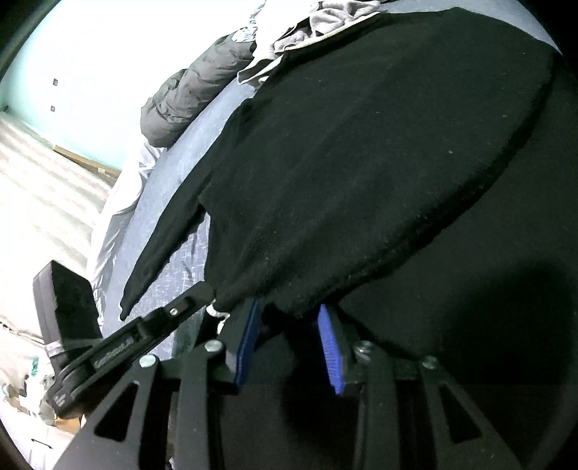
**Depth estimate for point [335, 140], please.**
146 millimeters.

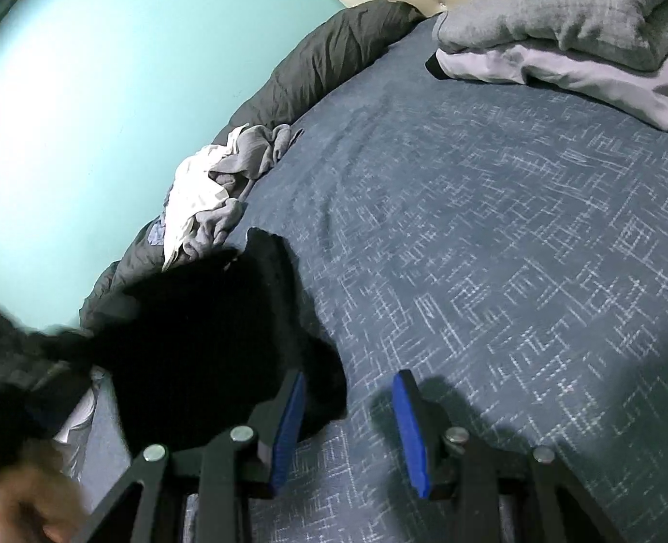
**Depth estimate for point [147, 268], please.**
878 millimeters.

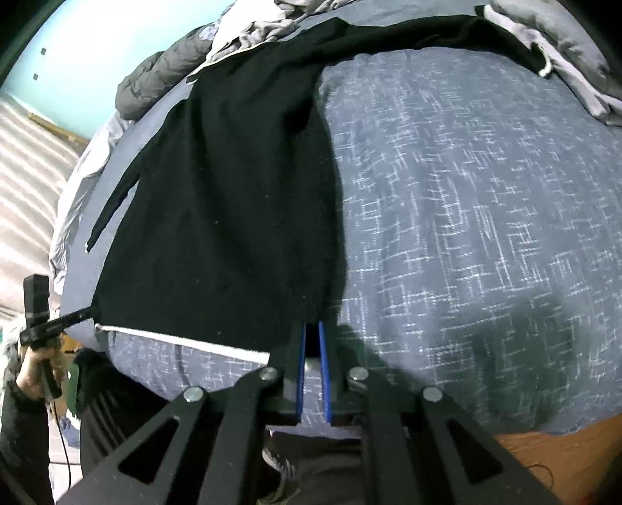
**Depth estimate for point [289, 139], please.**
205 millimeters.

